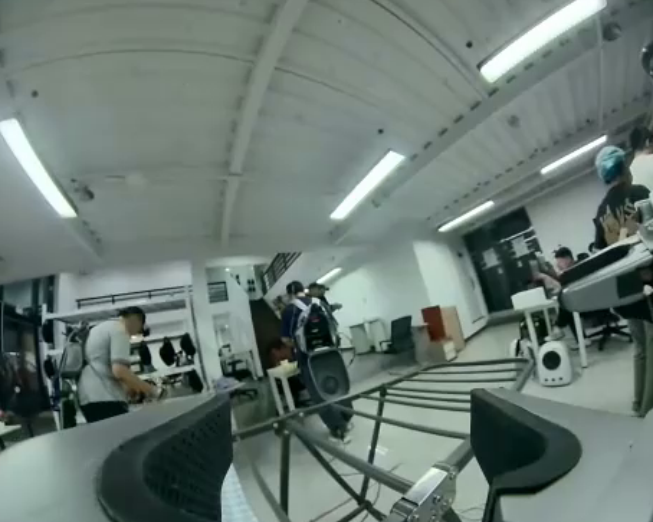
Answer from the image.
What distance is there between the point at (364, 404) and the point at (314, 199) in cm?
291
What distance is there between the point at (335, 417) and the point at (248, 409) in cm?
172
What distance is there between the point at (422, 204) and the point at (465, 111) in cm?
214
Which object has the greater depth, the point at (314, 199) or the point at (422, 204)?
point at (422, 204)
